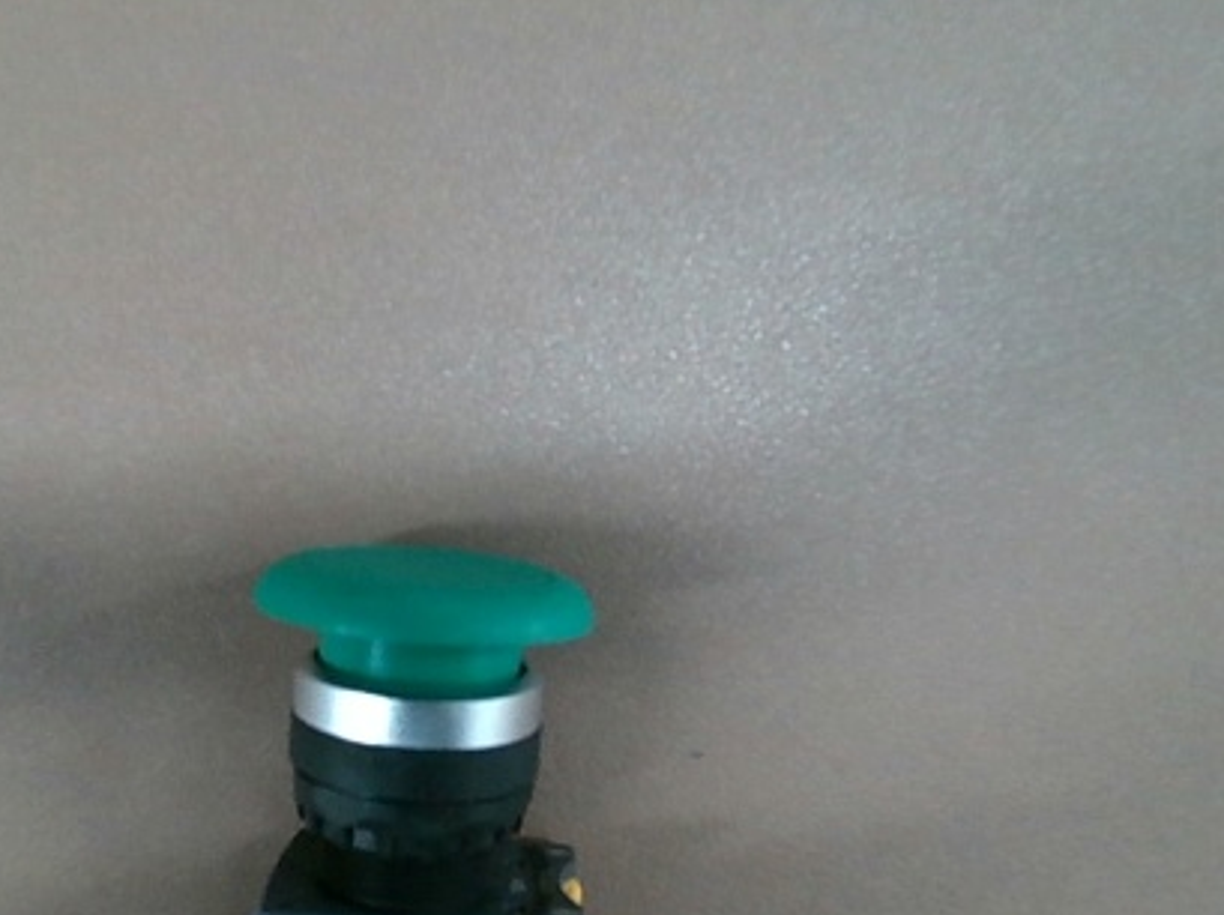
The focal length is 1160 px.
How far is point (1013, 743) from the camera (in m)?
0.150
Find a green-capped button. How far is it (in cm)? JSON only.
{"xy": [417, 620], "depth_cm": 12.5}
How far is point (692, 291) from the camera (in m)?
0.143
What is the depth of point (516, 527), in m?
0.148
